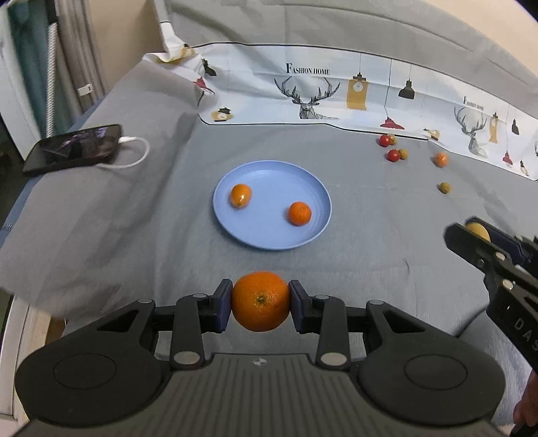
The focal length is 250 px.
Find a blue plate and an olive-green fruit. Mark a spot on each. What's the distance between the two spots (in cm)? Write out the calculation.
Blue plate: at (269, 235), depth ≈ 38.5 cm
Olive-green fruit: at (445, 187), depth ≈ 46.7 cm
Offset in the image plane ≈ 43.0 cm
Depth offset = 46.7 − 38.5 = 8.2 cm
Total distance = √(offset in the image plane² + depth offset²) = √(43.0² + 8.2²) = 43.8 cm
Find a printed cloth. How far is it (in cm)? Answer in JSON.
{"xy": [336, 97], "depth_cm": 63.6}
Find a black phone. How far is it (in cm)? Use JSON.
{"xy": [74, 148], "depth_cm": 25.5}
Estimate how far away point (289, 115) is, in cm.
61.7
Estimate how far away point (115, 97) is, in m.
0.333
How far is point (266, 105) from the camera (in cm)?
63.6
